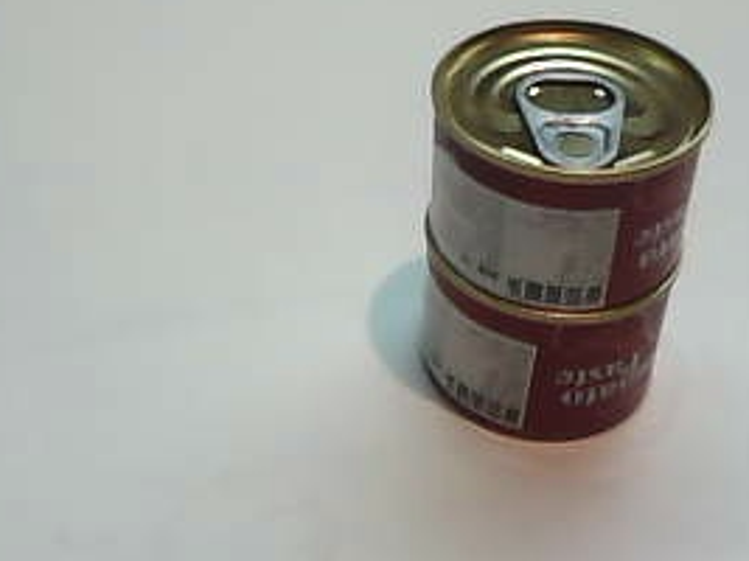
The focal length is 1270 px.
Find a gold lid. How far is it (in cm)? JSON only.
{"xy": [584, 71], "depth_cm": 24.7}
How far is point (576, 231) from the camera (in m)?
0.239
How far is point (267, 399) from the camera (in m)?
0.284
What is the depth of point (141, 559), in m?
0.250
